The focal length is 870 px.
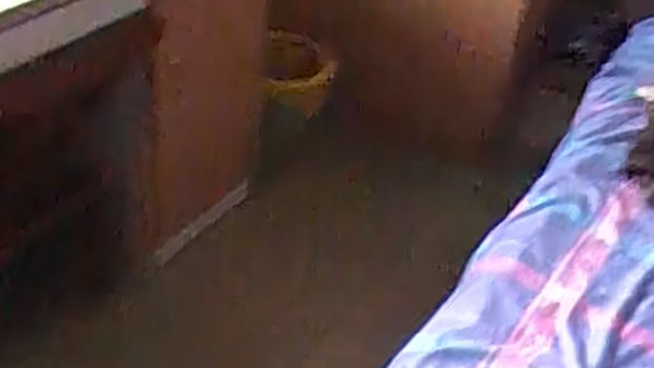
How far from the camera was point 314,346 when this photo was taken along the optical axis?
63.82 inches

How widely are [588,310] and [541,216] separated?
0.798ft

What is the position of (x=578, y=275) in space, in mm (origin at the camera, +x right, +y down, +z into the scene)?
(369, 135, 1254)

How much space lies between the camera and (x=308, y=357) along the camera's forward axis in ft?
5.27

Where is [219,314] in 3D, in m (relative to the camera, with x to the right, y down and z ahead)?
(-0.198, 0.242, 1.639)

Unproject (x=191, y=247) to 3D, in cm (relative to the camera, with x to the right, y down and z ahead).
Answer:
(-25.7, 12.1, 168.6)

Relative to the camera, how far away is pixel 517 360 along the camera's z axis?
1.12 metres

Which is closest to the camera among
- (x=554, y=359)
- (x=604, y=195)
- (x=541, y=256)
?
(x=554, y=359)

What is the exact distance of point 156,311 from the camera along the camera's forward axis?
5.152 feet

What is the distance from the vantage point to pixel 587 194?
57.05 inches

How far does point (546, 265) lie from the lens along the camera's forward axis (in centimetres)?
127.3

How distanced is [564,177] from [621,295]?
0.866 ft

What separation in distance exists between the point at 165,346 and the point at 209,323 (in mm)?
96

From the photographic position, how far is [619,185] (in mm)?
1452

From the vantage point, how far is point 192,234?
167.0cm

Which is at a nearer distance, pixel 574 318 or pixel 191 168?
pixel 574 318

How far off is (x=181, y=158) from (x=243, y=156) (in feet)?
0.45

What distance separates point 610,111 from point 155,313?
91.3cm

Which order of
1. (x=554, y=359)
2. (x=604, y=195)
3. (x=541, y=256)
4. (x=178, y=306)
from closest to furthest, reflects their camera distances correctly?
(x=554, y=359) → (x=541, y=256) → (x=604, y=195) → (x=178, y=306)

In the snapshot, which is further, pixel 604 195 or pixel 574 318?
pixel 604 195

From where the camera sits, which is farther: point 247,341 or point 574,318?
point 247,341

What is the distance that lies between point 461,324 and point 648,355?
0.854ft

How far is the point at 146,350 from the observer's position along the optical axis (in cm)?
155.6
